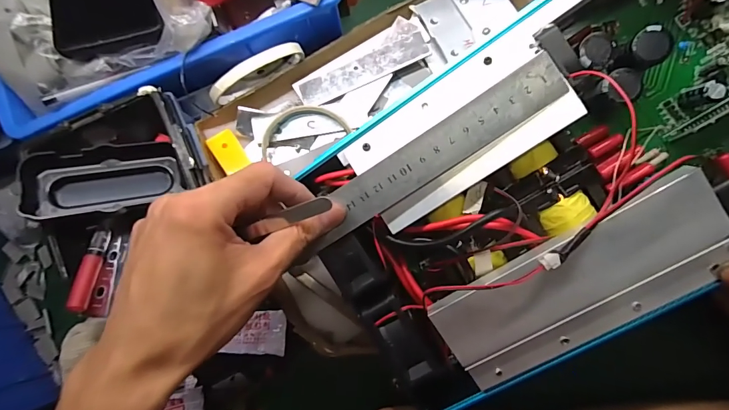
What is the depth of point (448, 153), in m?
0.223
